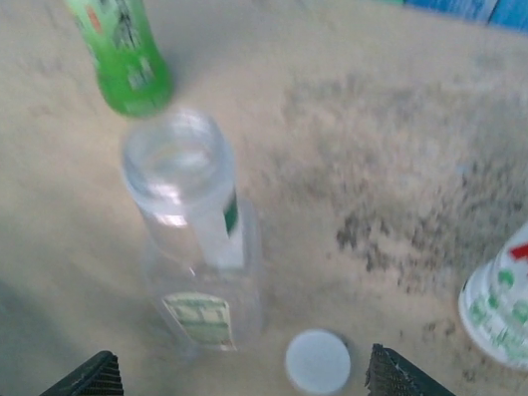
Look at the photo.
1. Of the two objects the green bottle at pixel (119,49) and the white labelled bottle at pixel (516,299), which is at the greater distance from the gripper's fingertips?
The green bottle.
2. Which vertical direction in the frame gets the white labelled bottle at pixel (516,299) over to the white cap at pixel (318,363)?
Down.
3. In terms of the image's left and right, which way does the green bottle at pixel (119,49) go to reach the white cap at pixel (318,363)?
Right.
